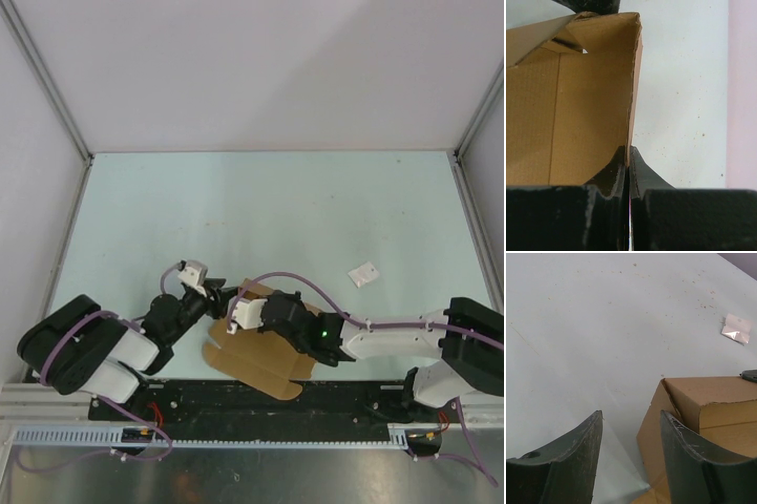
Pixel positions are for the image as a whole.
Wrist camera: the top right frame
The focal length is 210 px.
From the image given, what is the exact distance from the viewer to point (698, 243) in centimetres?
2.8

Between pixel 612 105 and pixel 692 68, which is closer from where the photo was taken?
pixel 612 105

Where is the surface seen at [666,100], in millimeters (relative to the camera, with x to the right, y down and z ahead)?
(64, -46, 372)

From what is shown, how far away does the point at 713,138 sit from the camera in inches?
22.42

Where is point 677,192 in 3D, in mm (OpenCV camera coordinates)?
(7, 11, 33)

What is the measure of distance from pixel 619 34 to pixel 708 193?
0.503 feet

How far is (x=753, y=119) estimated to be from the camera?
0.578 meters

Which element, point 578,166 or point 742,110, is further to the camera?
point 742,110

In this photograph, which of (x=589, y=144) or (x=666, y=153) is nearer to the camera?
(x=589, y=144)

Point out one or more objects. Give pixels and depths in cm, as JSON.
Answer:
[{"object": "paper box", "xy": [563, 115], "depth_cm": 21.5}]

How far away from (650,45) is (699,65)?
18.0 cm

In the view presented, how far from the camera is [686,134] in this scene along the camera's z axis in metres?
0.448

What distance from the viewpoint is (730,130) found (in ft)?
2.085

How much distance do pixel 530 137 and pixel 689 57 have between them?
33.7 cm

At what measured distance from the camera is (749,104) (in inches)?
22.52

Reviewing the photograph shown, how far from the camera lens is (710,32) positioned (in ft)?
1.524

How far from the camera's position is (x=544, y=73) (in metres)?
0.204

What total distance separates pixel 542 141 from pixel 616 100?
91mm
